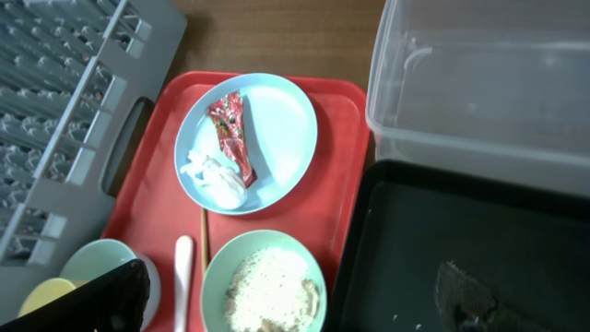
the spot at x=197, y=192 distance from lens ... 37 cm
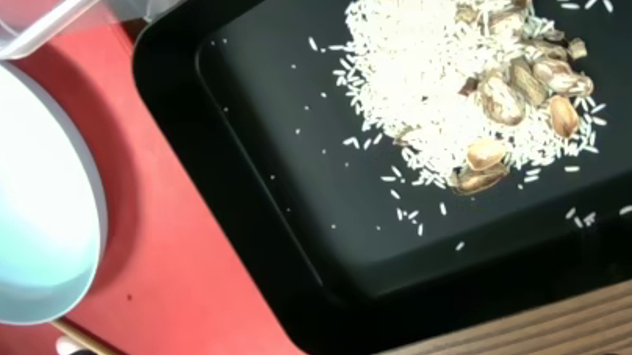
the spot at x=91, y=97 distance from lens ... 29 cm
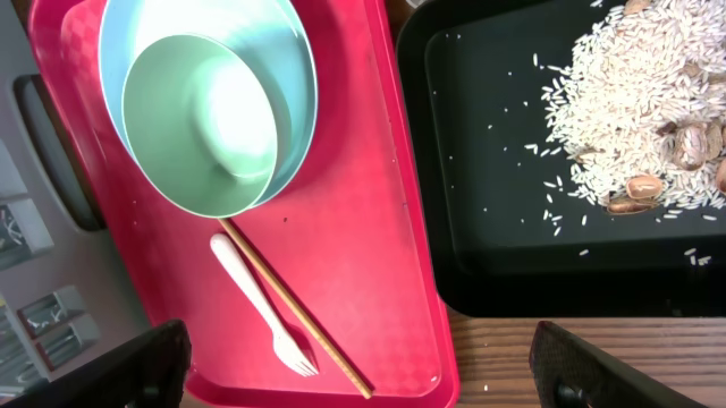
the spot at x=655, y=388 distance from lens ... 6 cm
